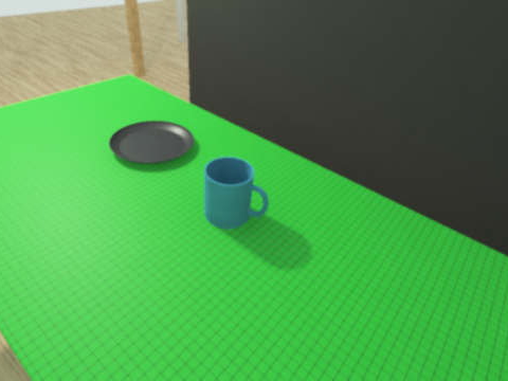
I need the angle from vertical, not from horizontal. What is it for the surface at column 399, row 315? About 90 degrees.
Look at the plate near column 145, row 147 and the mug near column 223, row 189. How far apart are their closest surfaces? About 15.0 centimeters.
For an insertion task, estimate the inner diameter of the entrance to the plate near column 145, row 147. About 19.2 centimeters.
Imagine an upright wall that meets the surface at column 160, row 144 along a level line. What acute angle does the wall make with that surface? About 90 degrees.
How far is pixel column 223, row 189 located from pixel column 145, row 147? About 32.9 centimeters.
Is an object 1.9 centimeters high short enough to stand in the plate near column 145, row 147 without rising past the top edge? No.
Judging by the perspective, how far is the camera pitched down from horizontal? About 39 degrees.
